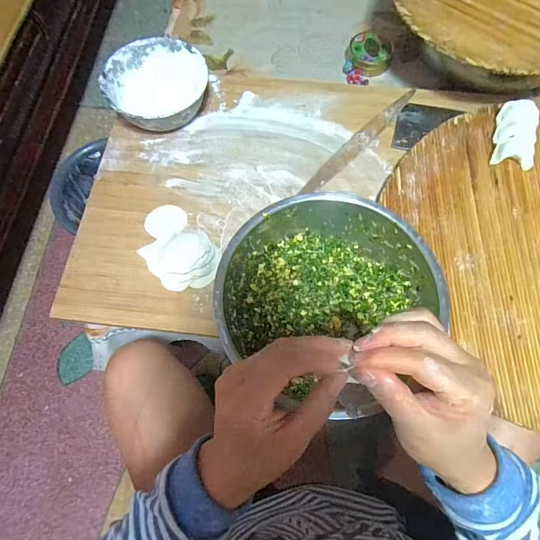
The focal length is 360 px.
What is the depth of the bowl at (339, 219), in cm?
42.6
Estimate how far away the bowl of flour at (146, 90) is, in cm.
58.6
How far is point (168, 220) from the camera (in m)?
0.525
